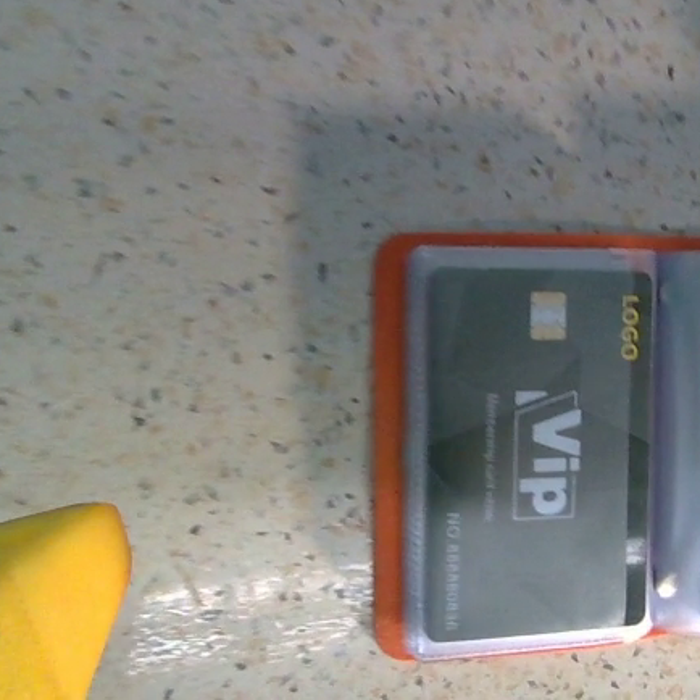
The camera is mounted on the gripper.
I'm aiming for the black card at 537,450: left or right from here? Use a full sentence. To line up with the black card at 537,450, the gripper must shift right.
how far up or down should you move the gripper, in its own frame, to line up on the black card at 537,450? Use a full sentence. The TCP, moving up or down in the gripper's own frame to center on the black card at 537,450, needs to go 22 millimeters down.
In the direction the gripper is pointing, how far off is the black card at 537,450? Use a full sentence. The approach depth from the fingertips to the black card at 537,450 is about 48 millimeters.
